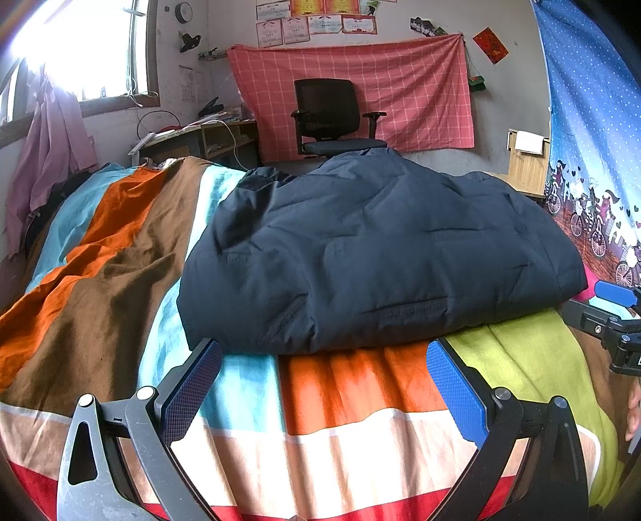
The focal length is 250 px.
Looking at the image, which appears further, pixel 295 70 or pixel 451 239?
pixel 295 70

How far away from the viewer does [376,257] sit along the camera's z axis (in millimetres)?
210

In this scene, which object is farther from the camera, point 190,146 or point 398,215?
point 190,146

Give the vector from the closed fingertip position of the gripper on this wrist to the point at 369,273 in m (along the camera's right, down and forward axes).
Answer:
(0.041, -0.033, 0.076)

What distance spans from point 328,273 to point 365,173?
0.440 feet

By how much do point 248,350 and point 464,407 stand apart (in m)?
0.199

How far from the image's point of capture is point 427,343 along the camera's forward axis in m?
0.244

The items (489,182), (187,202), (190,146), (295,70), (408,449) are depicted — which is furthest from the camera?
(295,70)

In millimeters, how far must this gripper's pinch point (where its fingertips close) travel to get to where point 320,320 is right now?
75

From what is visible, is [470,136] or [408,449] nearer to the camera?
[408,449]

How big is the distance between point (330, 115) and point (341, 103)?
0.125 meters

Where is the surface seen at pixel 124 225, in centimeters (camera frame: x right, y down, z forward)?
(-48.6, -11.1, 45.9)

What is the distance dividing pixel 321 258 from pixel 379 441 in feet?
0.567

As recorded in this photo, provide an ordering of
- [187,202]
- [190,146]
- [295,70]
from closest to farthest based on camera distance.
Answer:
[187,202]
[190,146]
[295,70]

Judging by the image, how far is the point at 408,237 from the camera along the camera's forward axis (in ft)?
0.696

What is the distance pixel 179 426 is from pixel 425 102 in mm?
2204

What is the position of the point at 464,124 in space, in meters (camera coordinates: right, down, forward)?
(1.210, -1.242, 1.559)

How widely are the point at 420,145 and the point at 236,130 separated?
1.433 m

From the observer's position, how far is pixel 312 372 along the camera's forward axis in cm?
24.4

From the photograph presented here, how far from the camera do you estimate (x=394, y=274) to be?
0.665 ft

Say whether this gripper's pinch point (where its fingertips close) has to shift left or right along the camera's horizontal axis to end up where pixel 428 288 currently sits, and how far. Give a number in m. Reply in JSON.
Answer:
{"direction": "right", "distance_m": 0.093}

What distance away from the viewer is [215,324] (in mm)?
214

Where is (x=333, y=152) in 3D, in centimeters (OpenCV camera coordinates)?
(6.7, -65.9, 126.7)

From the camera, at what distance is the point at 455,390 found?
0.244 feet

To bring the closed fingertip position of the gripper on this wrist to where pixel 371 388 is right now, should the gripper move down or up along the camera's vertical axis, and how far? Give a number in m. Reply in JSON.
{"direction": "down", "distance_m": 0.075}

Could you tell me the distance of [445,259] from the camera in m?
0.201

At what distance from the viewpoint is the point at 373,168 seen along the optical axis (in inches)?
10.68
